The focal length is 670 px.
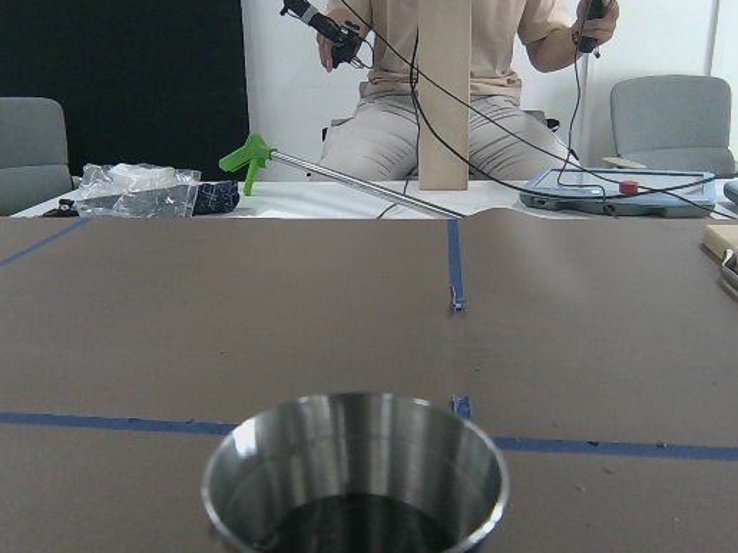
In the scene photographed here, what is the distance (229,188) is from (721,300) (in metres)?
0.85

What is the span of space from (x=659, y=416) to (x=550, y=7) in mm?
1495

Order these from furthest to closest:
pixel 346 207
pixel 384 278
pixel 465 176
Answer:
pixel 465 176
pixel 346 207
pixel 384 278

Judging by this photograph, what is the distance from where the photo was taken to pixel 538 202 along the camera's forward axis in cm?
113.3

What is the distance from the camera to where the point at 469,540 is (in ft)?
0.31

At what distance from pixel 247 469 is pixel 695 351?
13.89 inches

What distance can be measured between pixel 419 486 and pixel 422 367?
0.26 m

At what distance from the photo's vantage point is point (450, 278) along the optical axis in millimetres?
524

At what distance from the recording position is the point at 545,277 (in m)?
0.52

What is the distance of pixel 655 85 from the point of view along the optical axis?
2294 mm

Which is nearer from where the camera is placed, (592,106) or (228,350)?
(228,350)

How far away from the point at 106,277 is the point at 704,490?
17.88 inches

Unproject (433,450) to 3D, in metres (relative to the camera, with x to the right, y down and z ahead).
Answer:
(0.012, 0.032, 0.123)

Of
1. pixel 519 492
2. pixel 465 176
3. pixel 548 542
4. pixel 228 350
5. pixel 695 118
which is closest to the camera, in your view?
pixel 548 542

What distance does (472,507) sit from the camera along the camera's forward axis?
4.52 inches

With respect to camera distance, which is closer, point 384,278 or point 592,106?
point 384,278

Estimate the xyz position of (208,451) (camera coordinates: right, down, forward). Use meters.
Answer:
(-0.075, 0.082, 0.312)

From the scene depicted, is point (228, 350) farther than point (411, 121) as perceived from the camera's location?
No

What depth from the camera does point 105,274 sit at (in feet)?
1.82

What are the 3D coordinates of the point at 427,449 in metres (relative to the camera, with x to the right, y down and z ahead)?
(0.011, 0.032, 0.124)

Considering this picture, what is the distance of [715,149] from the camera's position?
236.8 cm

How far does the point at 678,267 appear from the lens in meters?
0.54

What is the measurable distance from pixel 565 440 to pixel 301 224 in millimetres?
422
